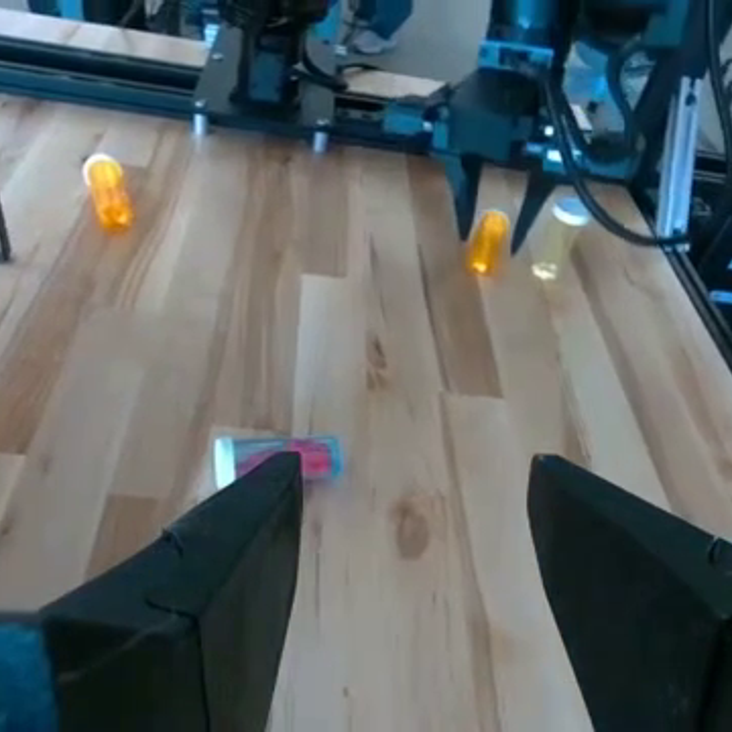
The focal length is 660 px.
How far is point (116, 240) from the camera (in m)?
0.465
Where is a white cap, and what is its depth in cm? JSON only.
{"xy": [570, 210], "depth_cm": 48.9}
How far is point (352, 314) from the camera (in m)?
0.456
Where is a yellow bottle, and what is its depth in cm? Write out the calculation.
Position in the image: (104, 173)
Endpoints: (98, 155), (121, 231)
Span in pixels = √((121 - 98)² + (231 - 155)²) = 79 px
Actual span ≈ 6.0 cm
Distance from the camera = focal length × actual span / span in pixels = 660 × 6.0 / 79 = 50.1 cm
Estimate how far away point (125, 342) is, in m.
0.400
